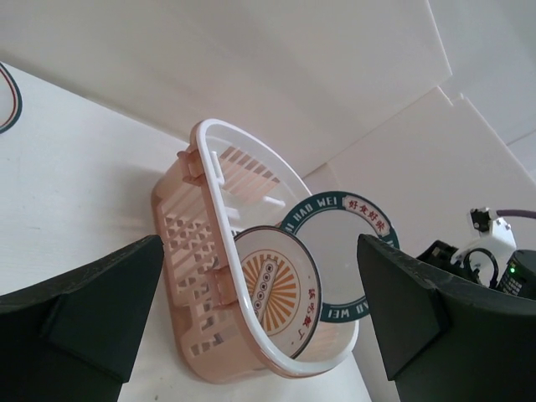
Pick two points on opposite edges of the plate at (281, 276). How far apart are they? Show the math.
Physical size ≈ 17.4 cm
Opposite edges: (268, 226), (302, 351)
Apparent size = √((302 − 268)² + (351 − 226)²) = 130 px
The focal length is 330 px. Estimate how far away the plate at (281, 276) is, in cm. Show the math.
Depth = focal length × physical size ÷ apparent size = 330 × 17.4 ÷ 130 = 44.2 cm
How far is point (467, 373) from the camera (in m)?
0.068
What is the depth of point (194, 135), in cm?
46.8
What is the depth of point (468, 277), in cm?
34.4
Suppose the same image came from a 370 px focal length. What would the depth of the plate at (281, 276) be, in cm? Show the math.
Depth = focal length × physical size ÷ apparent size = 370 × 17.4 ÷ 130 = 49.5 cm
